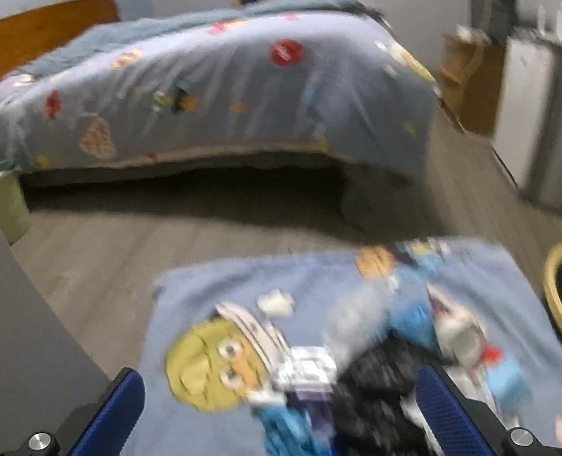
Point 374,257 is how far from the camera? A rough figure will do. It's roughly 45 cm from the lens.
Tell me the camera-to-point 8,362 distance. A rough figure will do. 21 cm.
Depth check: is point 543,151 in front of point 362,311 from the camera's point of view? no
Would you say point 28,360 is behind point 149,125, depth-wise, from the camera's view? no
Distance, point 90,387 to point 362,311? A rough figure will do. That's roughly 34 cm.
